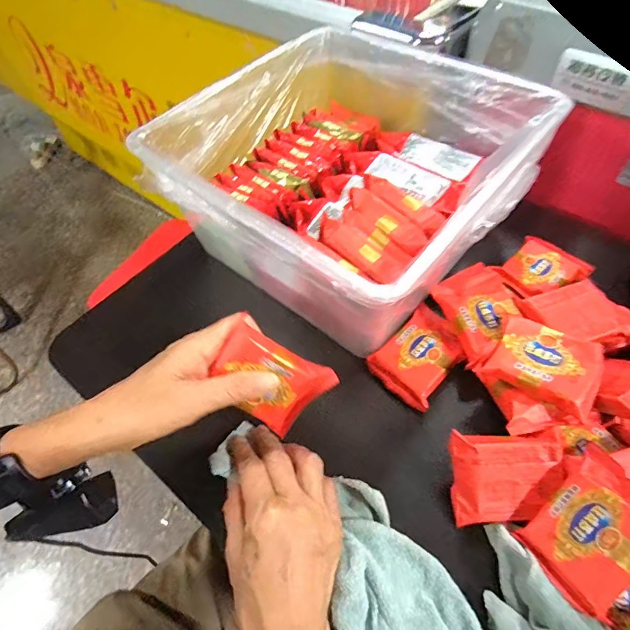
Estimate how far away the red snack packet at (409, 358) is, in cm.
37.5
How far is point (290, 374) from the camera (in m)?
0.29
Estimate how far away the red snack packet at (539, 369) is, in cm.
32.1
